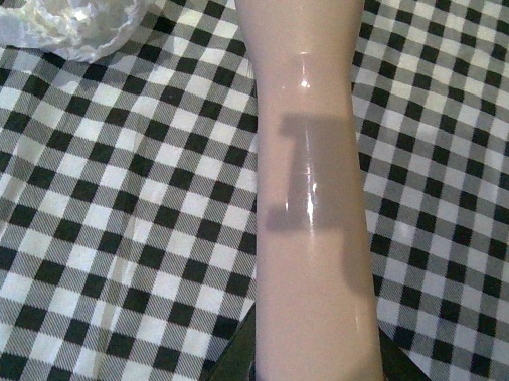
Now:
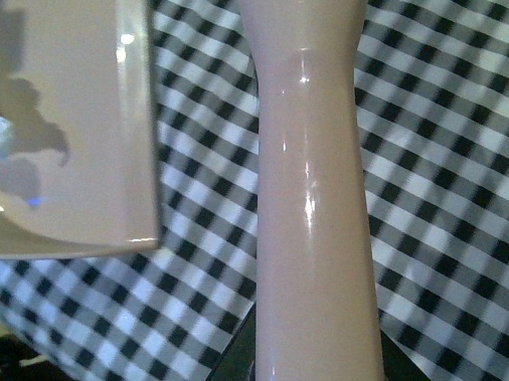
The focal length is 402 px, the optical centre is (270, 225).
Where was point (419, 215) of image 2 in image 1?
hidden
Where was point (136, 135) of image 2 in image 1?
out of view
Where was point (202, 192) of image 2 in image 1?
[24, 284]
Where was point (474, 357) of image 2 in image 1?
out of view
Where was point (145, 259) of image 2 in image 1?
out of view
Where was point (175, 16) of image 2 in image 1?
out of view
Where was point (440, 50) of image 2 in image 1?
hidden
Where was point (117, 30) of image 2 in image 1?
out of view
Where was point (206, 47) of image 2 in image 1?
[3, 102]
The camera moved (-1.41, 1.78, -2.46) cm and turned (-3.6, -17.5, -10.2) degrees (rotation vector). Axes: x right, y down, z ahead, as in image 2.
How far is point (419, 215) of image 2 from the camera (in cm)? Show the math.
In image 1: hidden, so can't triangulate
Depth by eye ≈ 20.7 cm
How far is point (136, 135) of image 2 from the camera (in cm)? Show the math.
In image 1: out of view, so can't triangulate
Depth by eye ≈ 22.7 cm
